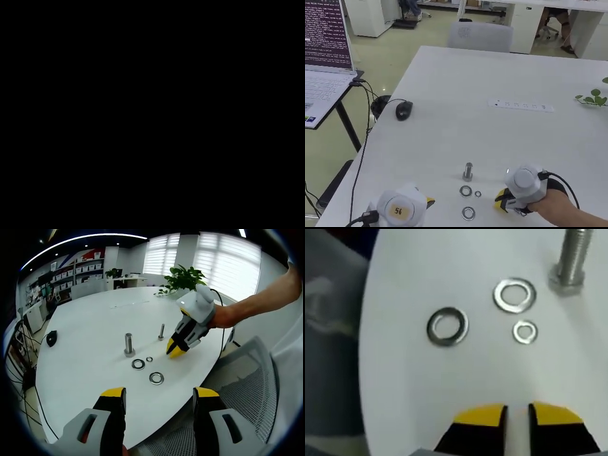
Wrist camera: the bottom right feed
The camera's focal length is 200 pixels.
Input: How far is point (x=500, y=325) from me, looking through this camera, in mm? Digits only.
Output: 155
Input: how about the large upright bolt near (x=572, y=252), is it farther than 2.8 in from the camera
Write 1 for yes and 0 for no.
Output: 1
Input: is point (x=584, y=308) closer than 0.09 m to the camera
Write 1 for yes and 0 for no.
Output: 0
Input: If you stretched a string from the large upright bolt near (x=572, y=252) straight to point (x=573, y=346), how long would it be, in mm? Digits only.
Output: 69
